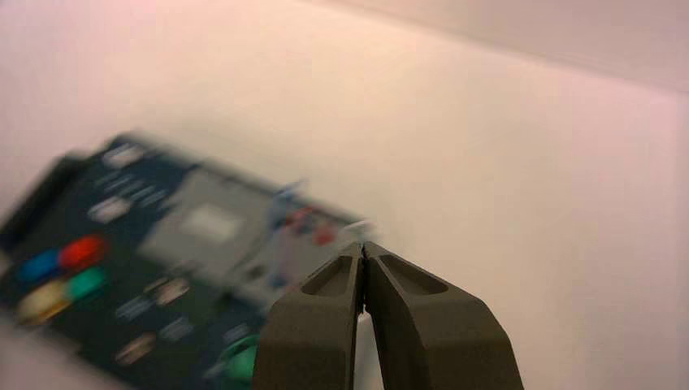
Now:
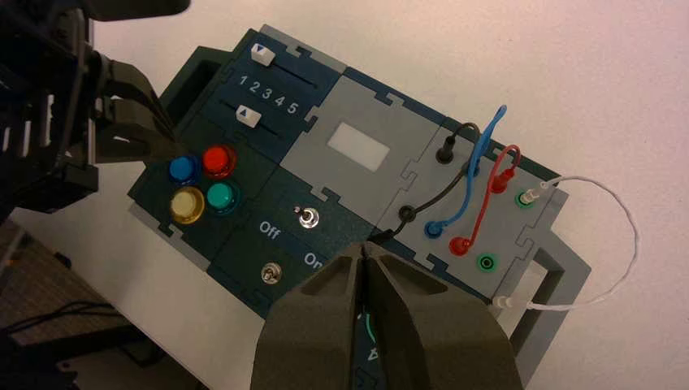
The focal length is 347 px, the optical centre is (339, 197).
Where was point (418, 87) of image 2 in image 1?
[272, 168]
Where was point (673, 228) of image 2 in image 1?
[469, 251]
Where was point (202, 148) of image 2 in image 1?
[66, 242]
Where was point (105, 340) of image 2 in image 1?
out of view
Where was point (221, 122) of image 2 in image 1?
[85, 217]
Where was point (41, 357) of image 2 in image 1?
out of view
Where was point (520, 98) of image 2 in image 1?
[352, 169]
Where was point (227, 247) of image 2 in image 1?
[92, 332]
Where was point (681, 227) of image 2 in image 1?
[474, 249]
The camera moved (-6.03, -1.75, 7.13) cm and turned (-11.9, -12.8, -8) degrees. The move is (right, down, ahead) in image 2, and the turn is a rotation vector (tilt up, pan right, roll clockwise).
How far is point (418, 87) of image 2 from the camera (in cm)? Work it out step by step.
Same point in image 1: (272, 168)
Lens distortion: small
With the camera's turn undone = (272, 168) rotated by (11.9, 12.8, 8) degrees = (359, 90)
Disparity in x = 359 − 418 = -59 px
Pixels from centre = 359 − 339 = 20 px
Depth = (focal length × move right − pixels from centre × move ahead) / disparity = (347 × (-6.03) − 20 × 7.13) / (-59) = (-2092.41 − 142.6) / (-59) = -2235.01 / (-59) = 37.9 cm
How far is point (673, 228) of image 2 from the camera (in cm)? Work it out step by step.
Same point in image 1: (469, 251)
Lens distortion: small
With the camera's turn undone = (469, 251) rotated by (11.9, 12.8, 8) degrees = (559, 206)
Disparity in x = 559 − 673 = -114 px
Pixels from centre = 559 − 339 = 220 px
Depth = (focal length × move right − pixels from centre × move ahead) / disparity = (347 × (-6.03) − 220 × 7.13) / (-114) = (-2092.41 − 1568.6) / (-114) = -3661.01 / (-114) = 32.1 cm
